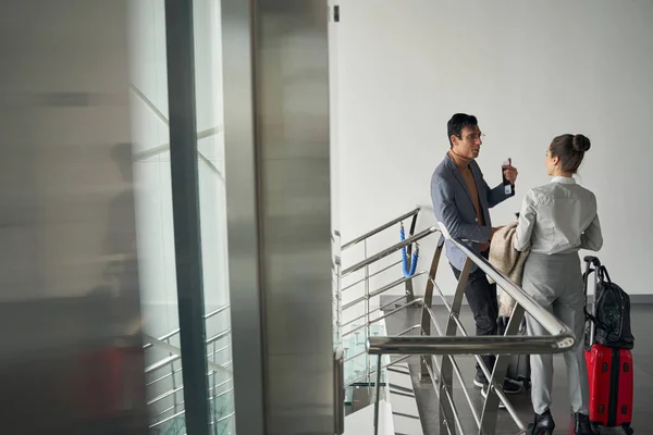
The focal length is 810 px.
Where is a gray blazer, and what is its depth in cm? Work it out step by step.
Pixel: (463, 207)
Endpoints: (447, 154), (471, 270)
Apparent size = sqrt((471 - 447)^2 + (270 - 154)^2) = 118 px
Real size: about 67.7 cm
Distance = focal length * real size / apparent size = 810 * 67.7 / 118 = 464.7 cm
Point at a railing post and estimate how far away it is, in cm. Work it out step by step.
Pixel: (429, 302)
Endpoints: (421, 378), (440, 236)
Apparent size = sqrt((440 - 421)^2 + (378 - 236)^2) = 143 px
Real size: about 87.7 cm
Distance = focal length * real size / apparent size = 810 * 87.7 / 143 = 496.8 cm
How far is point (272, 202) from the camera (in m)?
2.275
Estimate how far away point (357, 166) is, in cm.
707.2
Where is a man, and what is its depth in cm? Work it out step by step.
Pixel: (470, 222)
Endpoints: (457, 113), (485, 394)
Apparent size = sqrt((485 - 457)^2 + (394 - 113)^2) = 282 px
Real size: about 163.9 cm
Distance = focal length * real size / apparent size = 810 * 163.9 / 282 = 470.8 cm
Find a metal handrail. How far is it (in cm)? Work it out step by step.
Pixel: (389, 250)
Endpoints: (342, 274), (436, 227)
Apparent size = sqrt((436 - 342)^2 + (274 - 227)^2) = 105 px
Real size: about 60.4 cm
Distance = focal length * real size / apparent size = 810 * 60.4 / 105 = 465.9 cm
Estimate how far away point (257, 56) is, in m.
2.245
